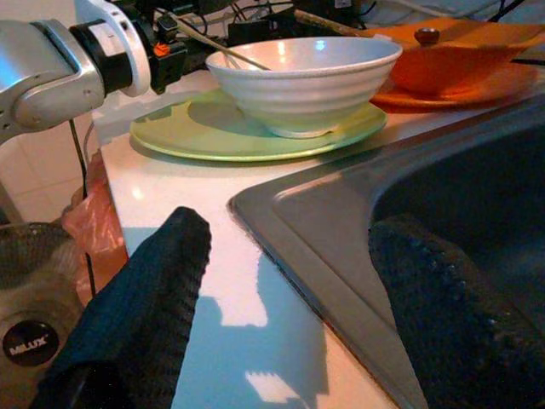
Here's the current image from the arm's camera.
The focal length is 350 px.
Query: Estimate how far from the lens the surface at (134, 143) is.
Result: 34.0 cm
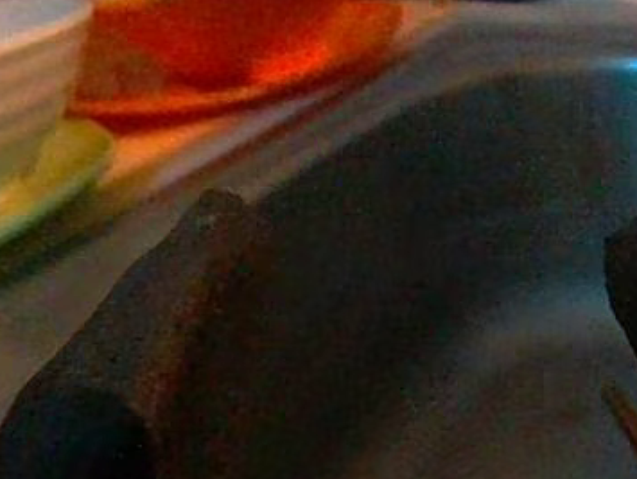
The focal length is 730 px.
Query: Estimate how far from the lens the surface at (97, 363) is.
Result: 6.8 cm
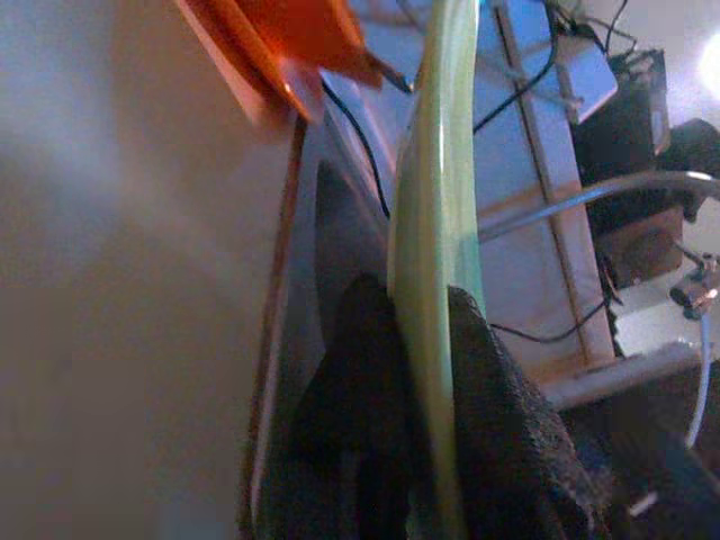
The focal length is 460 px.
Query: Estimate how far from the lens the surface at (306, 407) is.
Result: 6.5 cm
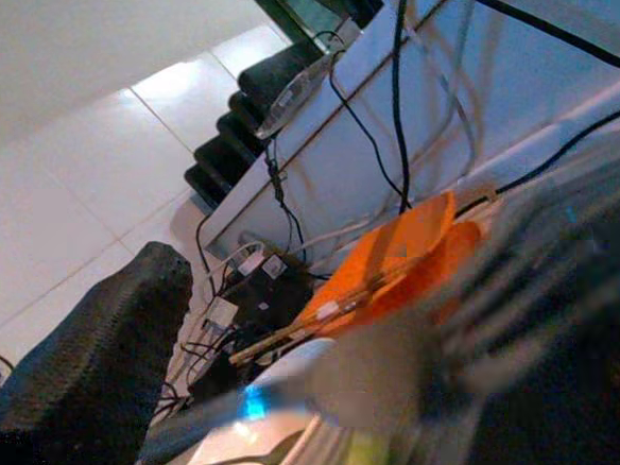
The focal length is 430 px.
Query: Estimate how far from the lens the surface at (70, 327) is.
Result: 6.9 cm
